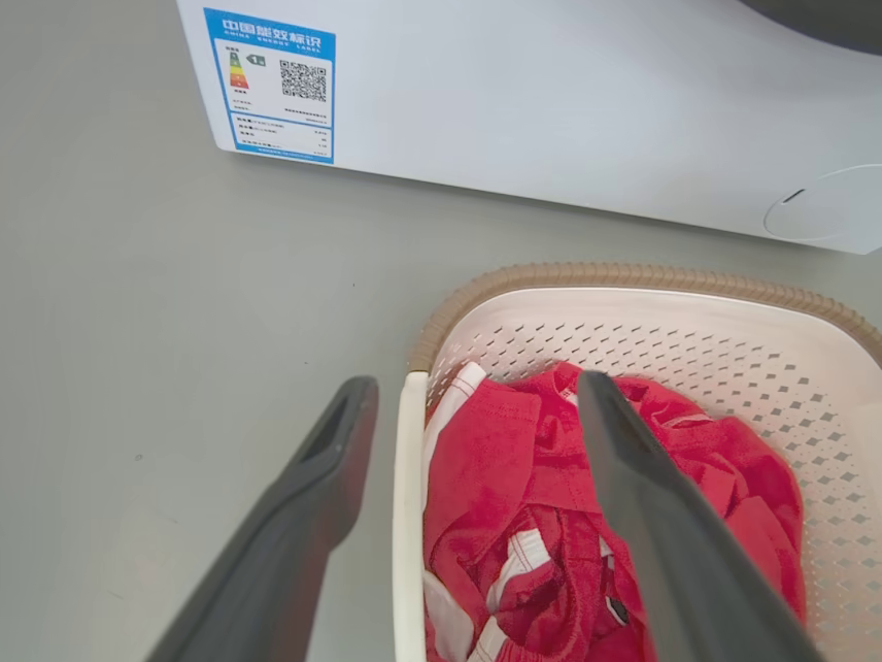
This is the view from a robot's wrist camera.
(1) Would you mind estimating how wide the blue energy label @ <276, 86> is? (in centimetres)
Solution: 6.6 cm
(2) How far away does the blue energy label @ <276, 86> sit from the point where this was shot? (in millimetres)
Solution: 290 mm
